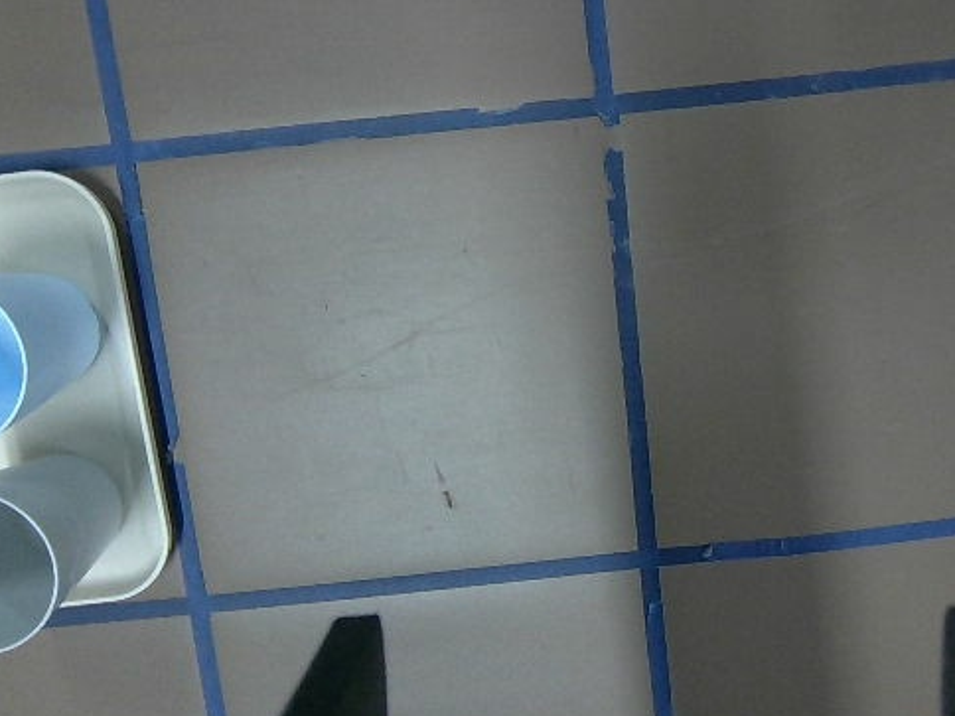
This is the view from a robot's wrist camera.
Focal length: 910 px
* **gripper advance to level with the IKEA cup seen at (22, 328):** 22.6 centimetres
* **hand lateral shift for the IKEA cup seen at (22, 328):** left by 25.2 centimetres
* **gripper-frame up/down to the IKEA cup seen at (22, 328):** up by 2.1 centimetres
